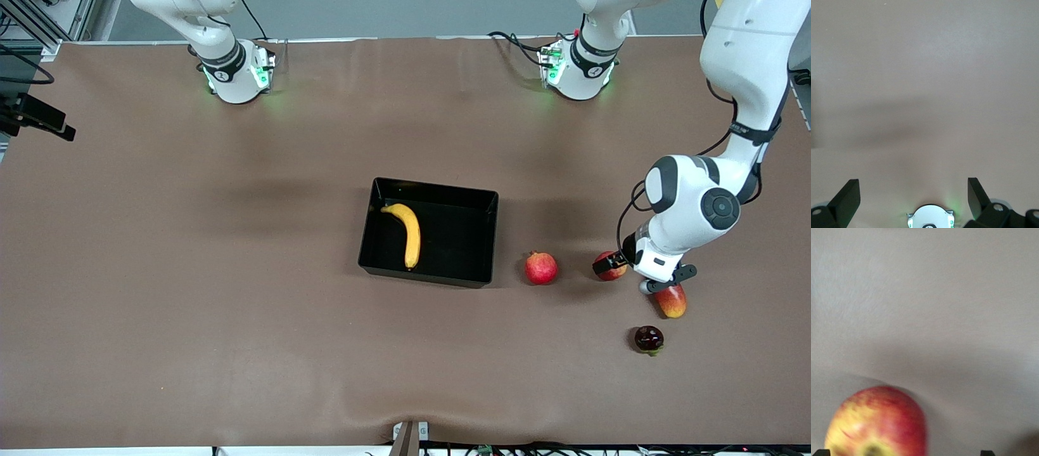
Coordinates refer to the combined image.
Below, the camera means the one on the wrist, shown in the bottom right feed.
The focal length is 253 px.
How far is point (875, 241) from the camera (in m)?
0.195
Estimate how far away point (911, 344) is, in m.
0.210
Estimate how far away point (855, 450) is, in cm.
15.0
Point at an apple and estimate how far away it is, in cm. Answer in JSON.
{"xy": [877, 442], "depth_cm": 15.0}
